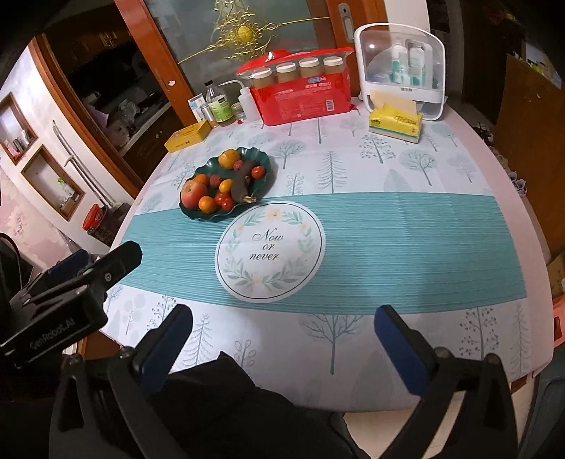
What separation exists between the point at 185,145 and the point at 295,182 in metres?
0.551

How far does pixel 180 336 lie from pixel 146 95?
8.889 ft

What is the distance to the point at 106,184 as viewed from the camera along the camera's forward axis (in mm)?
1171

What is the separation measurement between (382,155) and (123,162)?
1513 mm

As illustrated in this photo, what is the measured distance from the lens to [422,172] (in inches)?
14.79

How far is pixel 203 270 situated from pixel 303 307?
205 millimetres

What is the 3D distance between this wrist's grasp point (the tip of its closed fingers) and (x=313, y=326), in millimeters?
184

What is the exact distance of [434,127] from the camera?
44.5 centimetres

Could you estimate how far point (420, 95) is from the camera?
0.398m

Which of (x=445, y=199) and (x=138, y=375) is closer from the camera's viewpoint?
(x=138, y=375)

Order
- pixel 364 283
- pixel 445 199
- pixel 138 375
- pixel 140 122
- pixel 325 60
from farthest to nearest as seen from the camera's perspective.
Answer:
pixel 140 122 → pixel 325 60 → pixel 445 199 → pixel 364 283 → pixel 138 375

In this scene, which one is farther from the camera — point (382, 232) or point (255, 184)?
point (255, 184)

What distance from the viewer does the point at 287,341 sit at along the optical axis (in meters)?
0.286

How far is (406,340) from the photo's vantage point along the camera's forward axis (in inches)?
3.13

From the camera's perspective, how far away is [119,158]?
1.061 metres

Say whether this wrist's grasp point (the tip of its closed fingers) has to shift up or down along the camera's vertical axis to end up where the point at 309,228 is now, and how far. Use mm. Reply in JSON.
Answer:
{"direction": "up", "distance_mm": 61}

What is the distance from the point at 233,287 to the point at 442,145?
1.945ft

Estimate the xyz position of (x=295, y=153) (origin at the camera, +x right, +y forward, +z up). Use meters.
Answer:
(0.029, 0.506, 0.224)

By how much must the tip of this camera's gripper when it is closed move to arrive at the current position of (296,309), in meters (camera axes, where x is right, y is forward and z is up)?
(0.018, 0.179, -0.061)

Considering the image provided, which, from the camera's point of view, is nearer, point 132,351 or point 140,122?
point 132,351

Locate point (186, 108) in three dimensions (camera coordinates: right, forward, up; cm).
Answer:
(-43.1, 75.8, 59.9)

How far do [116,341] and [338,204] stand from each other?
59.0cm

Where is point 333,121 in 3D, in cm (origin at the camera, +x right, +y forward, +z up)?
(14.9, 55.3, 35.8)

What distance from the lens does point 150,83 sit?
5.097 ft

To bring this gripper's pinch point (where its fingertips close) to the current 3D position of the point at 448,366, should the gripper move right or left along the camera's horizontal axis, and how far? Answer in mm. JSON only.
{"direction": "right", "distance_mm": 67}

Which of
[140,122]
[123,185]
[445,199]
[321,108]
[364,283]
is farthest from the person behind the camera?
[140,122]

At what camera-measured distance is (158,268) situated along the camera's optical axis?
428mm
